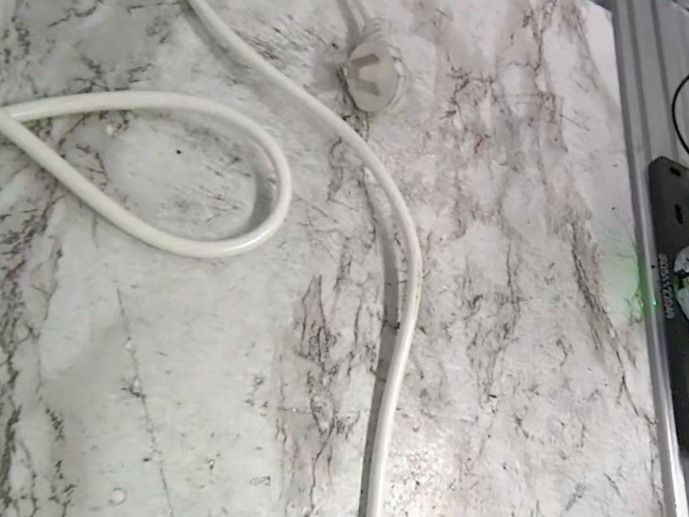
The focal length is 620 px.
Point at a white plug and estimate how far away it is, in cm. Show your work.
Location: (371, 72)
Endpoints: (357, 43), (390, 106)
Size in the image = √((390 − 357)² + (106 − 43)²) = 71 px
Physical size ≈ 3.6 cm
Depth = focal length × physical size ÷ size in the image = 620 × 3.6 ÷ 71 = 31.4 cm
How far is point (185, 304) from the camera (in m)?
0.256
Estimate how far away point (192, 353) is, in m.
0.250
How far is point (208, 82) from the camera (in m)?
0.302
